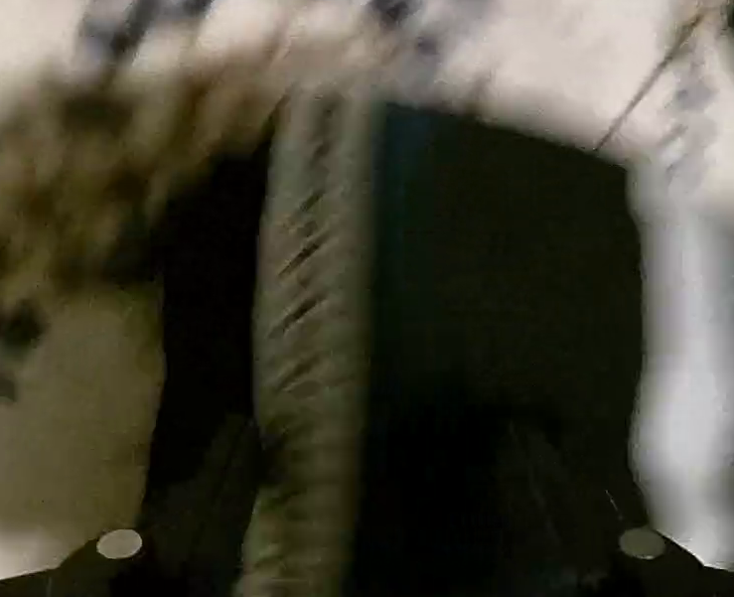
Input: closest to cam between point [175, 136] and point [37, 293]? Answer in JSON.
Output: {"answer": "point [37, 293]"}
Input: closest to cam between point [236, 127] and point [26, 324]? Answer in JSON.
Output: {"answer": "point [26, 324]"}
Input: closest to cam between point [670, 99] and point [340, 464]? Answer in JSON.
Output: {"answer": "point [340, 464]"}
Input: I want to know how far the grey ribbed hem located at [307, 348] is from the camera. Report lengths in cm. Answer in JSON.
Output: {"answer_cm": 13.8}
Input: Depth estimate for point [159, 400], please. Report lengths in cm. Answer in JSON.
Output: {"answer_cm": 15.5}
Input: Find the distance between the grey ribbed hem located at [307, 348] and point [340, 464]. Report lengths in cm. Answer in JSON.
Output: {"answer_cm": 2.8}
